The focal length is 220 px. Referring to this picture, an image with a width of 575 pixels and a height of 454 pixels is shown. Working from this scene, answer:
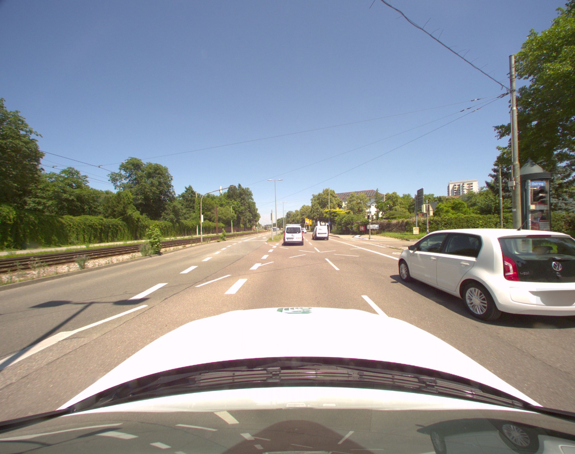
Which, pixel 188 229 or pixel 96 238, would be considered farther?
pixel 188 229

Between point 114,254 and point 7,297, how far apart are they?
9.82m

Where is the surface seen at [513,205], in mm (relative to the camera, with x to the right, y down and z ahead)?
(12382, -1104, 11992)

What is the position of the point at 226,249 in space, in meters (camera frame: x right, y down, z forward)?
(-4.81, 1.76, 15.81)

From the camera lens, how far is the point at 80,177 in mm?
26340

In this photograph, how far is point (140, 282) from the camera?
21.2 ft

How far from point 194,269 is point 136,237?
29036 millimetres

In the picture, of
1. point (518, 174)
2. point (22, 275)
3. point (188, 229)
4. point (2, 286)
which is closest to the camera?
point (2, 286)

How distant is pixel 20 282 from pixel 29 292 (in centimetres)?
127

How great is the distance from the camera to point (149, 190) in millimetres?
37034

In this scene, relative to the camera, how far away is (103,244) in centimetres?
2398

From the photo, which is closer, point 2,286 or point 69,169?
point 2,286

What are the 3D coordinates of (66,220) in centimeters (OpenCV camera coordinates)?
(-2215, -47, 2116)

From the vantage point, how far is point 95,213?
88.1 ft

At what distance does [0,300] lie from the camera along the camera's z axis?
5.04 m

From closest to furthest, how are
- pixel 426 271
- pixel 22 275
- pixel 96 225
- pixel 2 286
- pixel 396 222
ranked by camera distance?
pixel 426 271 < pixel 2 286 < pixel 22 275 < pixel 96 225 < pixel 396 222

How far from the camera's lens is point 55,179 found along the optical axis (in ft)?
77.9

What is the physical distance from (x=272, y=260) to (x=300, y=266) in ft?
7.29

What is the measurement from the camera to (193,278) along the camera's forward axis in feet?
21.9

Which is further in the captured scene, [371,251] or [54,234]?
[54,234]

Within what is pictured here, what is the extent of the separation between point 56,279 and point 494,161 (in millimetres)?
33979

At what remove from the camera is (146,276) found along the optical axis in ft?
24.0

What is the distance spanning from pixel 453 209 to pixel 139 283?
38.7 m
